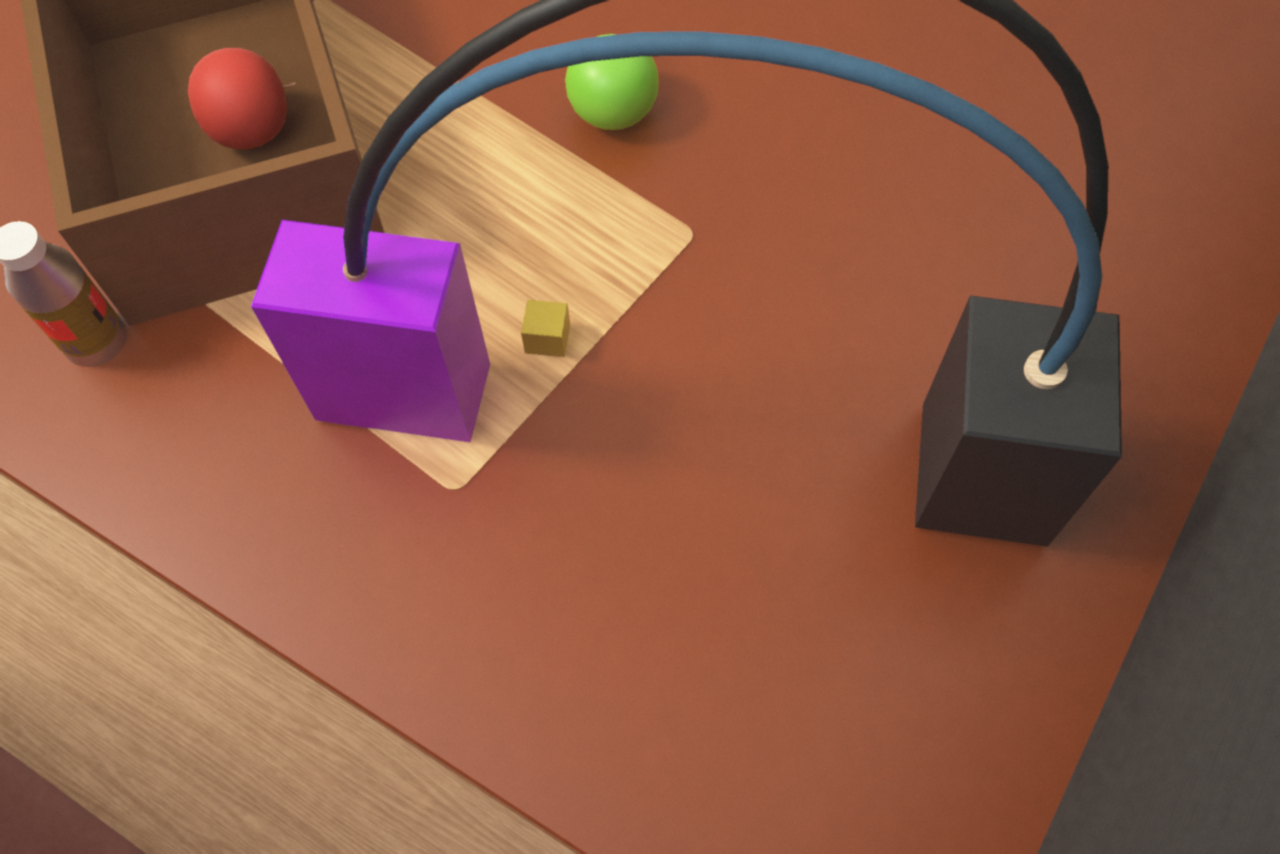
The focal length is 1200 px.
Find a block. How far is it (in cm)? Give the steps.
Pixel: (545, 328)
Edge pixels: (543, 354), (548, 301)
Size in the image = √((548 − 543)² + (354 − 301)²) = 53 px
Real size ≈ 3.8 cm
Distance = focal length × real size ÷ size in the image = 1200 × 3.8 ÷ 53 = 86.0 cm
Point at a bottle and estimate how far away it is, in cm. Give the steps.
Pixel: (60, 297)
Edge pixels: (30, 315), (82, 270)
Size in the image = √((82 − 30)² + (315 − 270)²) = 69 px
Real size ≈ 4.6 cm
Distance = focal length × real size ÷ size in the image = 1200 × 4.6 ÷ 69 = 80.0 cm
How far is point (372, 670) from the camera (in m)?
0.775
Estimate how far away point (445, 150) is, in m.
0.962
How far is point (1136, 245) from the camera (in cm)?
91.5
